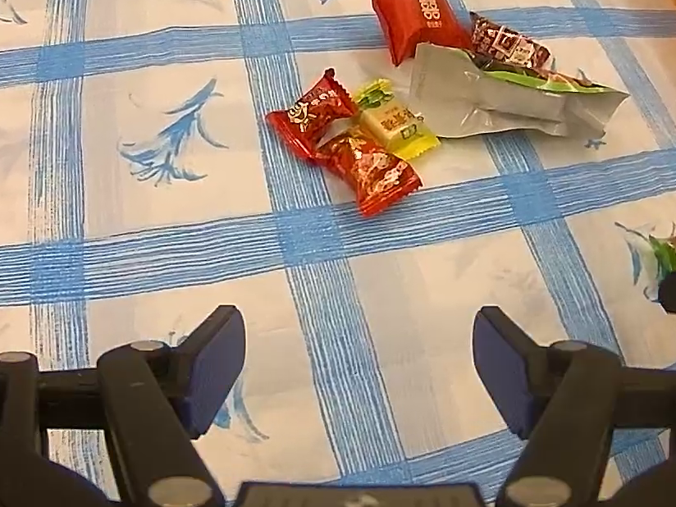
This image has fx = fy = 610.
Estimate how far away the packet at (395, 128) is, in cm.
31.9
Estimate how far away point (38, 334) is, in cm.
21.9
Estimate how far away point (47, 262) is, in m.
0.238
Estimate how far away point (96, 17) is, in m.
0.321
